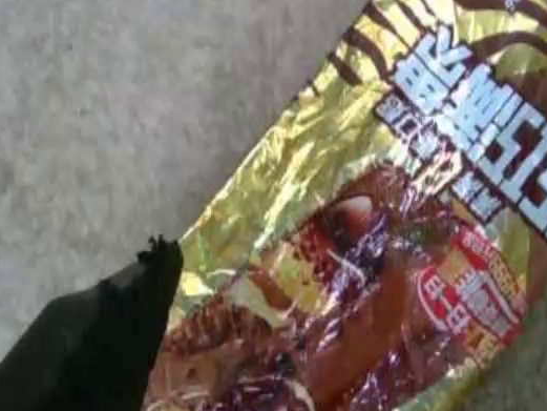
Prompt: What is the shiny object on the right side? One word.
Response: wrapper

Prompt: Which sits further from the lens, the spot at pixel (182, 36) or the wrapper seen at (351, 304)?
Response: the spot at pixel (182, 36)

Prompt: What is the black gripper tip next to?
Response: the gold wrapper's edge

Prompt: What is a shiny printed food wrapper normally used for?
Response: packaging food

